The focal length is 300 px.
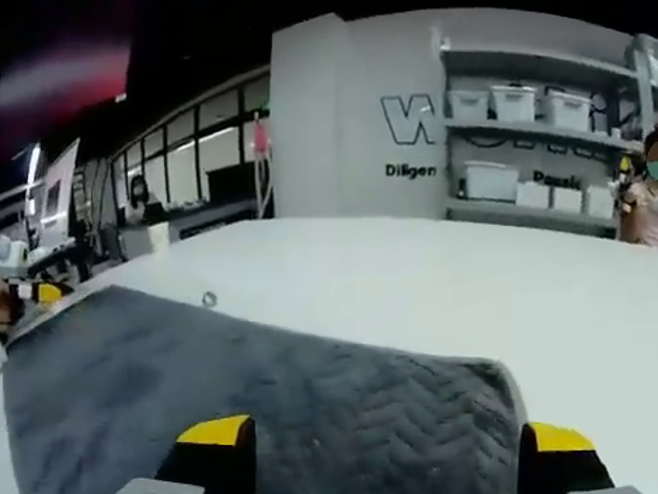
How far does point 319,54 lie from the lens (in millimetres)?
2504

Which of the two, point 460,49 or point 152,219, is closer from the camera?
point 460,49

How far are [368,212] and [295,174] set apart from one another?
82.2 centimetres

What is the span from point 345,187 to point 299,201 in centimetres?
49.2

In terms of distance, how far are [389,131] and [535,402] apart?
2653 millimetres

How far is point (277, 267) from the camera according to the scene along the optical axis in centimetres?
53.6

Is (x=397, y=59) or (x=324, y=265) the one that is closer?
(x=324, y=265)

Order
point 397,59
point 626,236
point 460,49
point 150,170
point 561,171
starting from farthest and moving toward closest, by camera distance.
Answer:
point 150,170, point 397,59, point 561,171, point 460,49, point 626,236

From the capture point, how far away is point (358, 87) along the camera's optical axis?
250.4 cm

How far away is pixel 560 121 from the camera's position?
1.345 metres

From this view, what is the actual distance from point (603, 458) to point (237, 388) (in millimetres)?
271

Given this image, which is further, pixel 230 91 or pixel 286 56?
pixel 230 91

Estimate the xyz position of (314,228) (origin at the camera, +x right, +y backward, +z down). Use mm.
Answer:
(-43, -903, -58)

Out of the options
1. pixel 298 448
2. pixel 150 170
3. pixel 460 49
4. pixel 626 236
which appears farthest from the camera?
pixel 150 170

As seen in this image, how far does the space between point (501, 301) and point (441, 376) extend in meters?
0.179

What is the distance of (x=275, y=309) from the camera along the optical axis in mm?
358

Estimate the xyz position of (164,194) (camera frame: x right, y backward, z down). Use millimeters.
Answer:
(-3141, -4998, -1083)

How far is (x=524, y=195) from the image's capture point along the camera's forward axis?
1.722 m

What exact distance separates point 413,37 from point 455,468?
2971mm

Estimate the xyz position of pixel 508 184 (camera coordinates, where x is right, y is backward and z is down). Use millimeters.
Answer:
(1248, -1815, -490)

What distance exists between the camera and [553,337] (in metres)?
0.223

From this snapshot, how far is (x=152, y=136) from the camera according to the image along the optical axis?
16.002 feet

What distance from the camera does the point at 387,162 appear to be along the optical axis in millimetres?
2578
